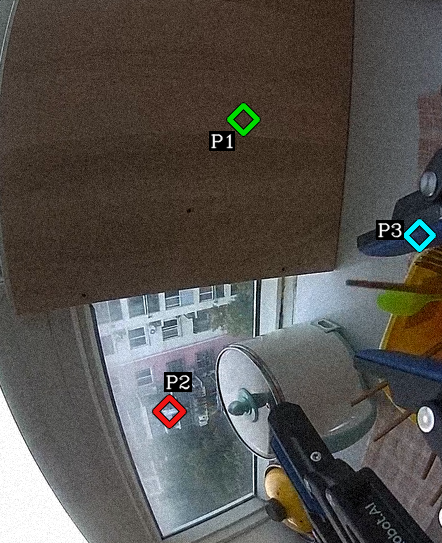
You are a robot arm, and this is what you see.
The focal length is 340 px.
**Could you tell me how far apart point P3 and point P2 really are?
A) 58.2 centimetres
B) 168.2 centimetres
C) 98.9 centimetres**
A

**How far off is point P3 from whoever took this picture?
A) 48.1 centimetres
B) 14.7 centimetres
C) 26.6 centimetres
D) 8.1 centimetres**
D

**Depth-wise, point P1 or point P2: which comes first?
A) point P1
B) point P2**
A

